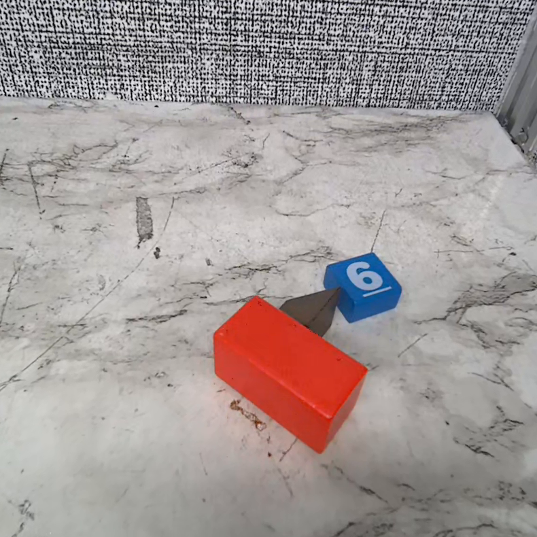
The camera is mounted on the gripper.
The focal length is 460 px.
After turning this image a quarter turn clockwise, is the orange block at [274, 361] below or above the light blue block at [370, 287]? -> above
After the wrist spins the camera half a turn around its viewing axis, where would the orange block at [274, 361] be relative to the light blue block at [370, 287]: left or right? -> right
